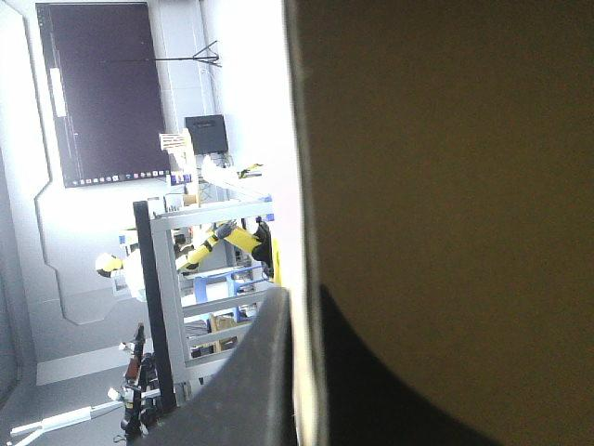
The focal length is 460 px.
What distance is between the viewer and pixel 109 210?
586.4 centimetres

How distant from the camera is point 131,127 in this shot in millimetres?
6002

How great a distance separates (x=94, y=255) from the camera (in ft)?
19.050

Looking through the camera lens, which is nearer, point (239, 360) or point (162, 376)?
point (239, 360)

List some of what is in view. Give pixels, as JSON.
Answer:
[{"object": "board", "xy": [445, 186]}]

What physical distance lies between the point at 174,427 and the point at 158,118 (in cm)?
639.2

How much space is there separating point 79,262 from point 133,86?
2.338 metres

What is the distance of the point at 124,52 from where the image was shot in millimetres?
5999

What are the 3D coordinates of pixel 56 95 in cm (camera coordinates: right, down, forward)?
(-292.1, -129.1, 570.7)

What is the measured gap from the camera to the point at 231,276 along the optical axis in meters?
6.295

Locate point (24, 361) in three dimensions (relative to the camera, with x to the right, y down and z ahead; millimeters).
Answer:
(-3248, 1956, 5606)

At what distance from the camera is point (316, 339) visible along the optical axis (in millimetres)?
90

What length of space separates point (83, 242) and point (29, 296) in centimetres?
88.0

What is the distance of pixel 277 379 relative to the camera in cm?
7.6

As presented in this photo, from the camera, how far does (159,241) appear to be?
2.027 meters

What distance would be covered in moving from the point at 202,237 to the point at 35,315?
258.2 cm

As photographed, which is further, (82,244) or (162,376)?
(82,244)
